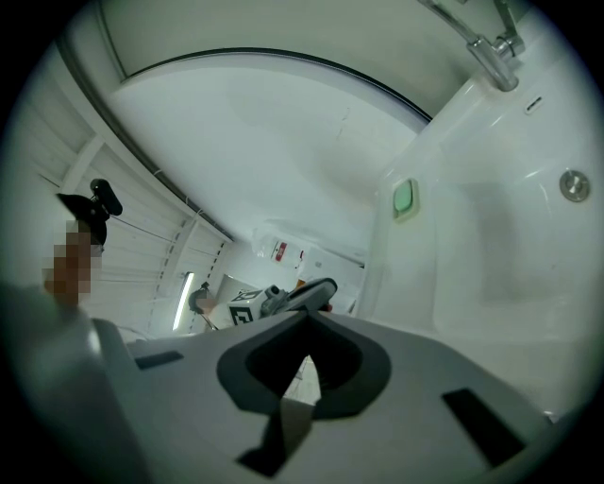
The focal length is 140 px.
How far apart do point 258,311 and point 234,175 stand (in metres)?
0.875

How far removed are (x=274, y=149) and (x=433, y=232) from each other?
0.599 meters

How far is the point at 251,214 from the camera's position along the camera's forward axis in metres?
1.399

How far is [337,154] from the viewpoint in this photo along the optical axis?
0.445 meters

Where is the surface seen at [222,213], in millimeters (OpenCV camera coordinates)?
(-1152, -392, 1821)

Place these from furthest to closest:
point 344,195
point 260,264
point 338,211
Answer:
point 260,264 → point 338,211 → point 344,195

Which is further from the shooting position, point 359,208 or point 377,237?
point 359,208

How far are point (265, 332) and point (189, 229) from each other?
285.9 cm

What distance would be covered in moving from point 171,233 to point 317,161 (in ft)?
8.608

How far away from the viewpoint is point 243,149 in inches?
22.35

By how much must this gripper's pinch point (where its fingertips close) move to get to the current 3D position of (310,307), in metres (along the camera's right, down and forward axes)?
(0.015, 0.047, 0.097)

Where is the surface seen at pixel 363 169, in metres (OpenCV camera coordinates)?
(0.213, -0.256, 0.459)

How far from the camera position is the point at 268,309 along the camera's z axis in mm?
222

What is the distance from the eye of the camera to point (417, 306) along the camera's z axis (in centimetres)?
20.6

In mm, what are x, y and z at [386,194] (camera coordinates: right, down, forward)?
(281, -160, 436)

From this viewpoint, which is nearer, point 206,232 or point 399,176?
point 399,176

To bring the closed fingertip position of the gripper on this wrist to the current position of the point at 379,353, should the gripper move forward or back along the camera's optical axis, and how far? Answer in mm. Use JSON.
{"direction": "back", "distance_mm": 57}

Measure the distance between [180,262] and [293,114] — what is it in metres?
2.843

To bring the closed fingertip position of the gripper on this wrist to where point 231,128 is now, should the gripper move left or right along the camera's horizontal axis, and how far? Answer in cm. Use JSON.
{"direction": "left", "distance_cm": 29.0}

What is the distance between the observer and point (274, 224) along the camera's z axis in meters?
1.446

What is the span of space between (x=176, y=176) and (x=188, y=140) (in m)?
0.868

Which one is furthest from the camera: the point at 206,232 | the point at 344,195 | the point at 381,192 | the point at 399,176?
the point at 206,232

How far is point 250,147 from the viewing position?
0.542 metres

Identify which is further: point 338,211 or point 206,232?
point 206,232

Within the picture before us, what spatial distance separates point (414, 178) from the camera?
0.320 metres

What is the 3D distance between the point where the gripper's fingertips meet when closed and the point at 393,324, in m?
0.254

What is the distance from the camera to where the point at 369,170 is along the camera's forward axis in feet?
1.485
